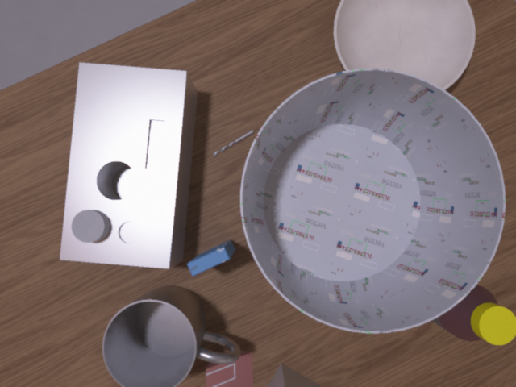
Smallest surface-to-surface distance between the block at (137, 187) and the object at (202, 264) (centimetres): 2
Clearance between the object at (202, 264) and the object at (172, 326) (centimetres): 3
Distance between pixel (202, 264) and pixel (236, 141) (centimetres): 15
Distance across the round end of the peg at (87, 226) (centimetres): 3
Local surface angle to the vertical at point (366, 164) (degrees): 90
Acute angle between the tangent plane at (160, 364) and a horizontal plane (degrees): 87
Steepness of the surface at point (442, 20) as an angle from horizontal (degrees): 36
